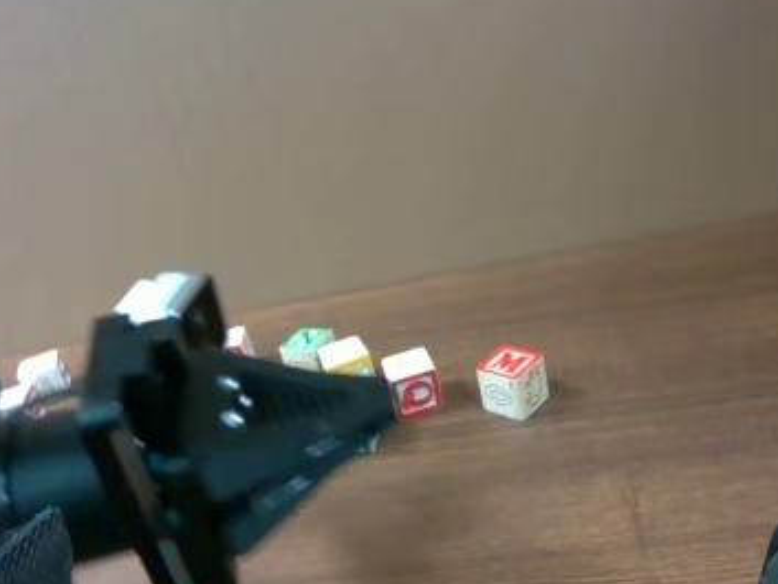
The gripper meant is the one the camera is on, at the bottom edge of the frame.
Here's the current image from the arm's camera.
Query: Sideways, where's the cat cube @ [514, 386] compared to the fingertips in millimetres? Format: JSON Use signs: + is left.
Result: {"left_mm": -56}
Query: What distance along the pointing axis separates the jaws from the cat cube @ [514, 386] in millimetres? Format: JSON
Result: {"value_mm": 289}
